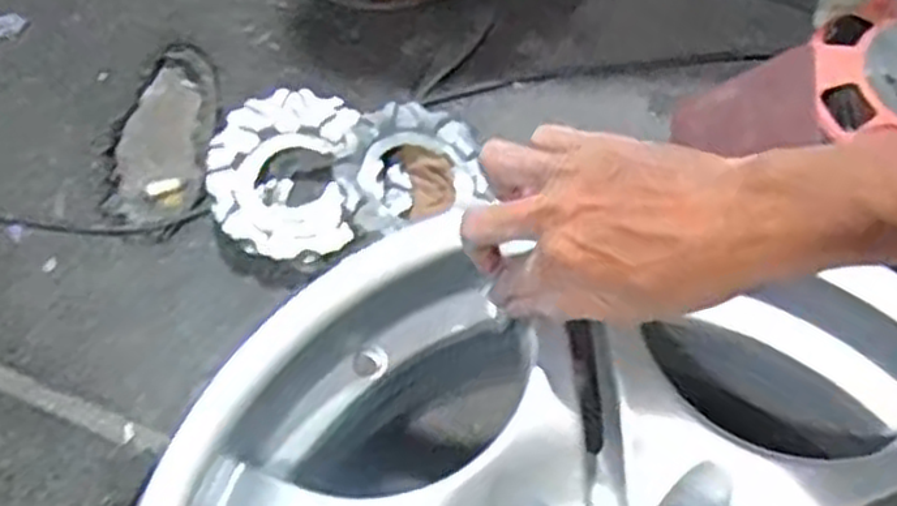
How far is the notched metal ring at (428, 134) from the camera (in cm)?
74.7
